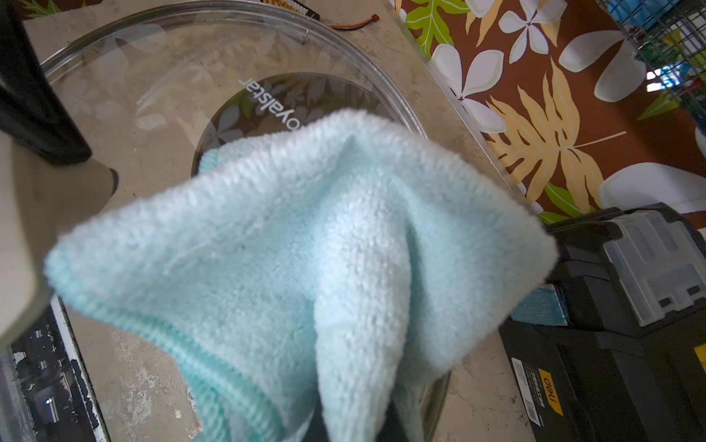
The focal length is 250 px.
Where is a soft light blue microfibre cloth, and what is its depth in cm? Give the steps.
Pixel: (329, 266)
Edges: (194, 396), (407, 131)
Apparent size = √((407 - 194)² + (396 - 131)²) = 340 px
Real size ≈ 8.4 cm
Depth = focal length · real size / apparent size = 250 · 8.4 / 340 = 6.2 cm
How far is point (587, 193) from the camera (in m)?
0.42
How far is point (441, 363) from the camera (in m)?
0.08
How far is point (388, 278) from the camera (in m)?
0.07
